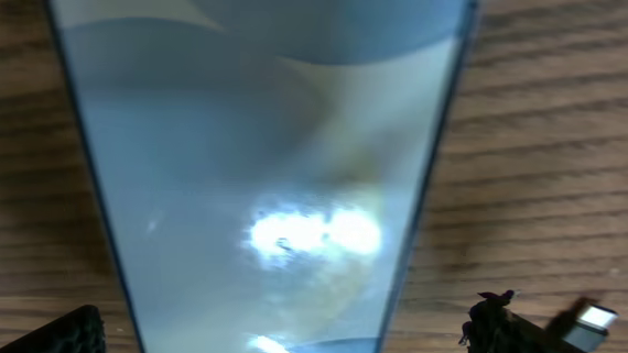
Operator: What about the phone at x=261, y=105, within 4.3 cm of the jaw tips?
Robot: no
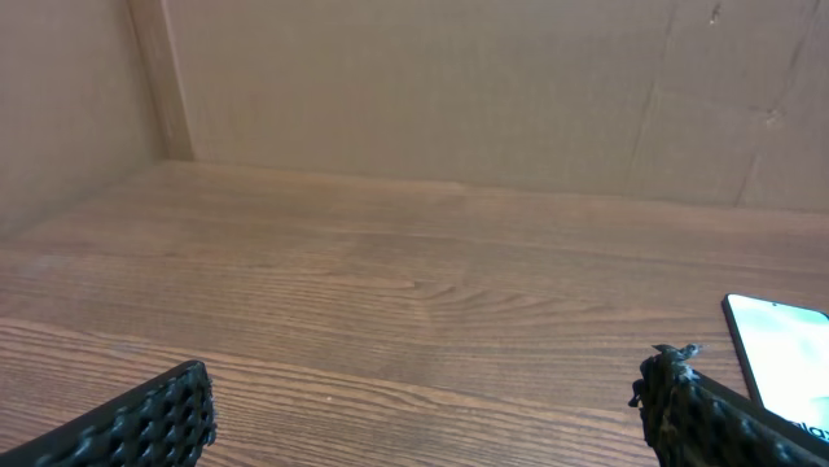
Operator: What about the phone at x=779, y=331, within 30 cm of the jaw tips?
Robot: no
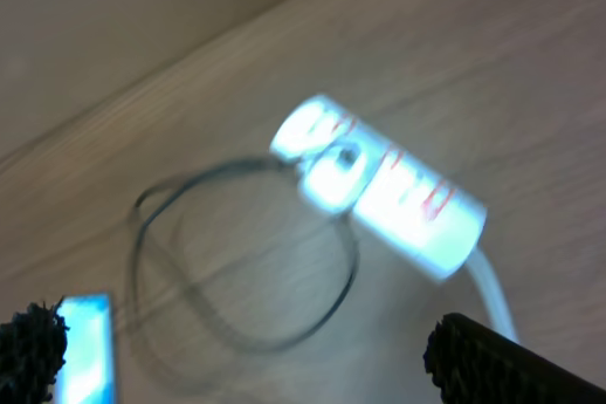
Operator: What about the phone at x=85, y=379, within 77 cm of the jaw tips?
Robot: yes
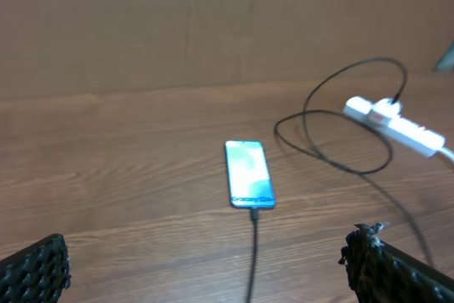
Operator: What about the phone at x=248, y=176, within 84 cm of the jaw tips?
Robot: yes
